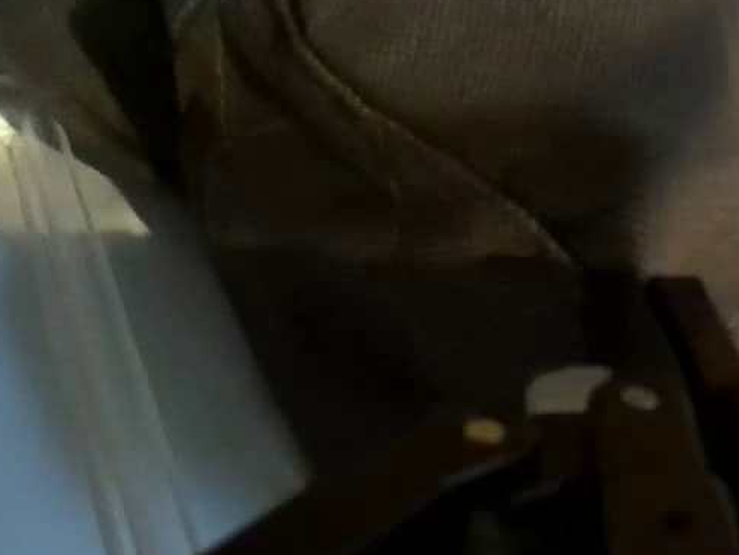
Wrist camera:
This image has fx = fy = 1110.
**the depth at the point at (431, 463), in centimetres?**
about 11.4 centimetres

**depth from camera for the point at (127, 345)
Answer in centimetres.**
about 26.5 centimetres

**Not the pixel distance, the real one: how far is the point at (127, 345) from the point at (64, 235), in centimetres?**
about 4.3 centimetres

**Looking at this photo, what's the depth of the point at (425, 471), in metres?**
about 0.113 metres

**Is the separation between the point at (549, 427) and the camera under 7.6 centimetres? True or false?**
false

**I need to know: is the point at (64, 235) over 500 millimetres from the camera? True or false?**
false

